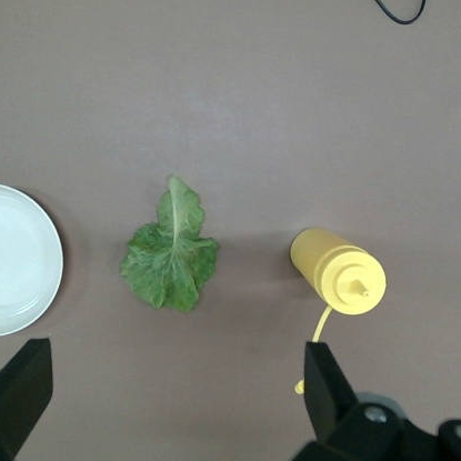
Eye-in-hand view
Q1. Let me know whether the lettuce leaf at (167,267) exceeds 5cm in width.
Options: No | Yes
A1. Yes

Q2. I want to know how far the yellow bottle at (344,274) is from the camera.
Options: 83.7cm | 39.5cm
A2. 39.5cm

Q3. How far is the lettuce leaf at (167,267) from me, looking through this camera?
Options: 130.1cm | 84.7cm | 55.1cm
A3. 55.1cm

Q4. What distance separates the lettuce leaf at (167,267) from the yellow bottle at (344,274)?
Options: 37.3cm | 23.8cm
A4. 23.8cm

